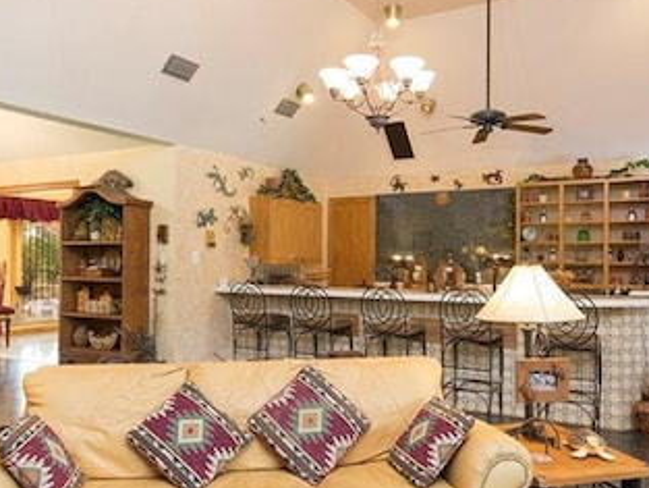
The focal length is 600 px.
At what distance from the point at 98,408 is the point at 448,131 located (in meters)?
5.69

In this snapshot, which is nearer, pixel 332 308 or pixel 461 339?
pixel 461 339

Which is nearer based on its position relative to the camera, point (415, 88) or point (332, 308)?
point (415, 88)

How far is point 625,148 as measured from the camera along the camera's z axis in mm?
6643

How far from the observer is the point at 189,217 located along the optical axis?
6.48m

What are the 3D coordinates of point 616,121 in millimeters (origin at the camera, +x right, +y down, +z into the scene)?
(3183, -1325, 6424)

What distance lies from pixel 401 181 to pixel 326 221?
125 cm

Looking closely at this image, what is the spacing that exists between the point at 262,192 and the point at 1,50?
3.47m

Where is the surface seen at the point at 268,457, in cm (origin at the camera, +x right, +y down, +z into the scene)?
(-24, 94, 262)

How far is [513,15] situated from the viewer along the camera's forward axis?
5813mm

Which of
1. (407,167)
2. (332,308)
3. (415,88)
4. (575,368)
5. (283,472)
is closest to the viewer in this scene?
(283,472)

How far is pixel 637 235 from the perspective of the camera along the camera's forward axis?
6.67 m

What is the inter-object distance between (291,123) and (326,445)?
5.22 meters

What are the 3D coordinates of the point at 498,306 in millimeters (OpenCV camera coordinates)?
(812, 291, 2743)

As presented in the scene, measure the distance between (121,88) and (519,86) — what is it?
13.4 feet

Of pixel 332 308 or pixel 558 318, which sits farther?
pixel 332 308

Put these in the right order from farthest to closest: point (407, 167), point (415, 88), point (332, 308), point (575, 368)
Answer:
point (407, 167) > point (332, 308) > point (575, 368) > point (415, 88)

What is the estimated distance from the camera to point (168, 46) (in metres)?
5.18

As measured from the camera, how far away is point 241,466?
260 centimetres

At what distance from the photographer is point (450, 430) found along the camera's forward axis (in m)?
2.42

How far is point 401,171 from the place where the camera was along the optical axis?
26.3 ft

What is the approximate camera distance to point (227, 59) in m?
5.70

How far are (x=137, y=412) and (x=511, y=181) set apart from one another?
5.88 metres
